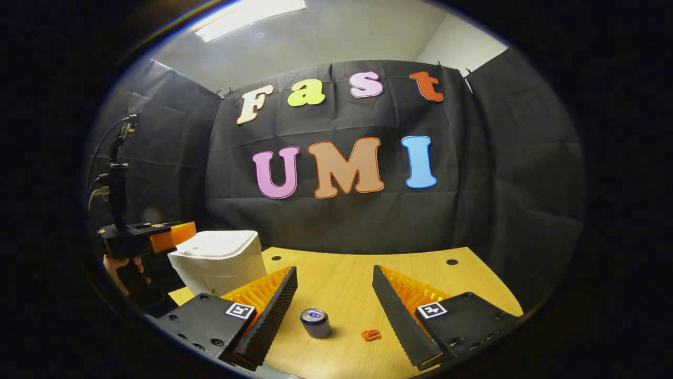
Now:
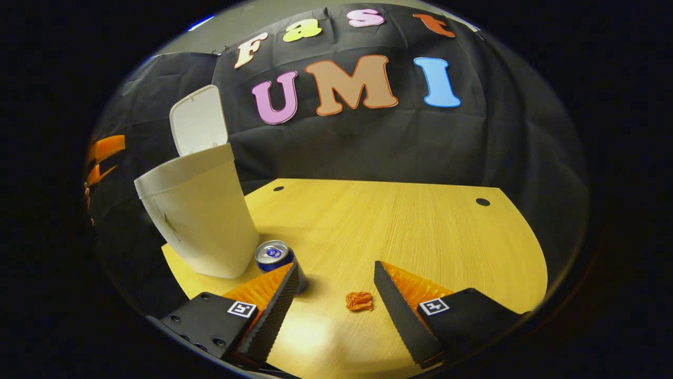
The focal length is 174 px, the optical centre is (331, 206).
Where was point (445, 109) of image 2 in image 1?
[422, 189]
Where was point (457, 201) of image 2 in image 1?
[431, 265]
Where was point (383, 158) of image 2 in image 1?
[369, 235]
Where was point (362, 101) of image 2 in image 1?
[354, 186]
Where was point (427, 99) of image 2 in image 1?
[408, 181]
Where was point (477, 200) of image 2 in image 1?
[448, 261]
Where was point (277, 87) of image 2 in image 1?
[278, 160]
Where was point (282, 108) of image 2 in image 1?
[282, 183]
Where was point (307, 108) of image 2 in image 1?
[305, 188]
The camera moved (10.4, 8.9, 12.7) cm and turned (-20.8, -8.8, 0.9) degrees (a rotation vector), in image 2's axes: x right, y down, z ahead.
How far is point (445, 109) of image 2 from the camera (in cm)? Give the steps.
In image 1: (422, 189)
Lens distortion: too large to triangulate
Estimated depth ≈ 49.1 cm
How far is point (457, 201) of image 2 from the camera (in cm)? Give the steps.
In image 1: (431, 265)
Lens distortion: too large to triangulate
Estimated depth ≈ 45.9 cm
